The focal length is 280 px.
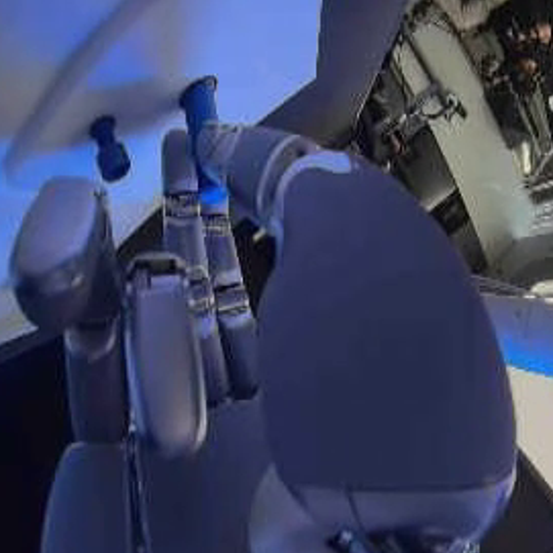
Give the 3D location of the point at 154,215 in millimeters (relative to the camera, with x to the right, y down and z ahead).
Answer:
(-122, -46, 253)

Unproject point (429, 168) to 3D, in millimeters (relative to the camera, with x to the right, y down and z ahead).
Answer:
(856, -463, 1335)

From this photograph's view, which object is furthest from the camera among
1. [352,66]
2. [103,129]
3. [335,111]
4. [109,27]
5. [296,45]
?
[335,111]

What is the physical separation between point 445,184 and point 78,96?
1.73m

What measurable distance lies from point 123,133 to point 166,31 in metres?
0.05

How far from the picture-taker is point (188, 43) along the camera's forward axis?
9.3 cm

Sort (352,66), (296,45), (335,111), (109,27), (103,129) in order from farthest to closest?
(335,111)
(352,66)
(296,45)
(103,129)
(109,27)

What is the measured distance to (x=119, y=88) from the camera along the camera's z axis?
8.7 centimetres

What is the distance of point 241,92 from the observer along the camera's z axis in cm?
16.0

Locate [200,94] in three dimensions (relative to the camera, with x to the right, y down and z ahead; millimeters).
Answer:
(-36, -68, 116)

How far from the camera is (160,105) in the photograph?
114mm

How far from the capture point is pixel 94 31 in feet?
0.20

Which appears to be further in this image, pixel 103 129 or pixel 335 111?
pixel 335 111

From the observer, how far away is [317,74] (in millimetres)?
214

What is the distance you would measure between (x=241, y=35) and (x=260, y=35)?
0.58 inches

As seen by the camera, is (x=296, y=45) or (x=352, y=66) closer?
(x=296, y=45)

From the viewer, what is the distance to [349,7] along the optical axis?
14.7 centimetres

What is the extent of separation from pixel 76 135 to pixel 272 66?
0.404ft

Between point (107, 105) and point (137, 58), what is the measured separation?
0.02m

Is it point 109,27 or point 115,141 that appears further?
point 115,141

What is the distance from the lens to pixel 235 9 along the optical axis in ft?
0.31

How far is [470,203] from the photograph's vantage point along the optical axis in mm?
2458
